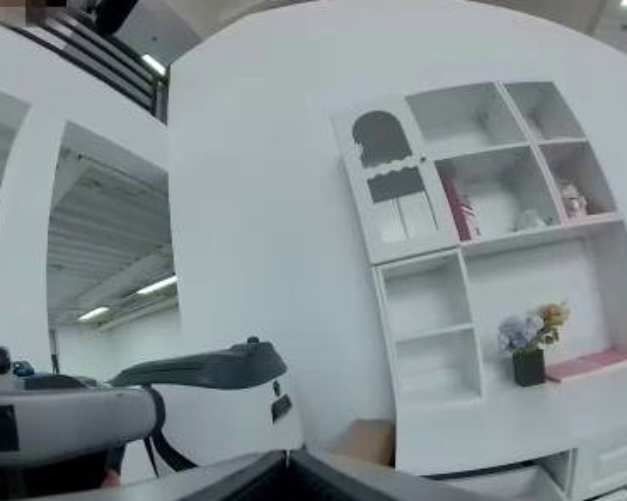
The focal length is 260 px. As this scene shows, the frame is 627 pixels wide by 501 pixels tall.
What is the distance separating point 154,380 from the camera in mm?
597

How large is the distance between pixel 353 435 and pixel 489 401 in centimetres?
47.3

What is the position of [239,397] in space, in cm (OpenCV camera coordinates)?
(-19.6, 38.3, 58.5)

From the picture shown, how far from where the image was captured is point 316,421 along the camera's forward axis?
98.6 centimetres

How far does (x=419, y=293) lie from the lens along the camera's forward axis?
1.008m

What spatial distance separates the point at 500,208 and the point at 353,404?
1038 mm

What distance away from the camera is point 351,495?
5.4cm

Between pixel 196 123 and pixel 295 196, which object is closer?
pixel 295 196

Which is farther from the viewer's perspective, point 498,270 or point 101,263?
point 101,263

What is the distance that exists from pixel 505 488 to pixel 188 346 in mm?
1510

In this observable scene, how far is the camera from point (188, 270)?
140.4 centimetres

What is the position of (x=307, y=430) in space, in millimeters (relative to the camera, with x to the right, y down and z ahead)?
(-17, 811, 985)

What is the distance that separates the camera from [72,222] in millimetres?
1992

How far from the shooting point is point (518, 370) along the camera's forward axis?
2.303 feet

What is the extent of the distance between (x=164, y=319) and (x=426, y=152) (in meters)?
4.726

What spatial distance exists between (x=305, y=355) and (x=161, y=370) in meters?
0.635

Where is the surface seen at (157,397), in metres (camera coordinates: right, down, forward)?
(-0.078, 0.070, 0.100)

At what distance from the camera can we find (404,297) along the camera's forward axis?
1.022 m

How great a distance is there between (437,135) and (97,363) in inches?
287.43

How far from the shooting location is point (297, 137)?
4.476 feet

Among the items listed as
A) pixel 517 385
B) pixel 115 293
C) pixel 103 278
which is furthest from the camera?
pixel 115 293

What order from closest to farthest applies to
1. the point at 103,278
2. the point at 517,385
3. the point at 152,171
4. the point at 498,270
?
the point at 517,385 < the point at 498,270 < the point at 152,171 < the point at 103,278

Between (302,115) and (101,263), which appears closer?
(302,115)
